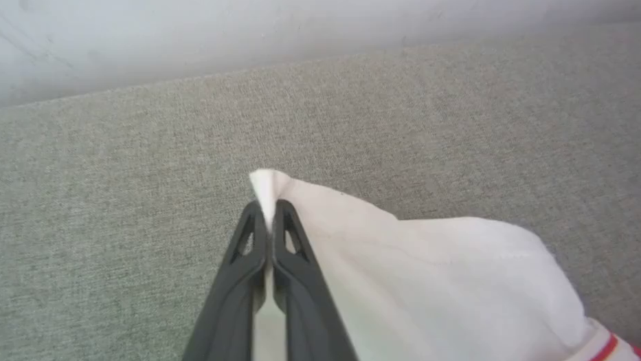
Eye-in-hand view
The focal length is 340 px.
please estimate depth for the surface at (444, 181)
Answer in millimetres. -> Roughly 186 millimetres.
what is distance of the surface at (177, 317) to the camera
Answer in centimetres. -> Roughly 13.5 centimetres from the viewpoint.
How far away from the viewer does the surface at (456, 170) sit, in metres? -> It's about 0.191 metres away.
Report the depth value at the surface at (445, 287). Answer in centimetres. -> Approximately 15.5 centimetres.
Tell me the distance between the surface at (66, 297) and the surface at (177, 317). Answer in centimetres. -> I get 4.9 centimetres.
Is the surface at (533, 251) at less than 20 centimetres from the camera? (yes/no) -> yes
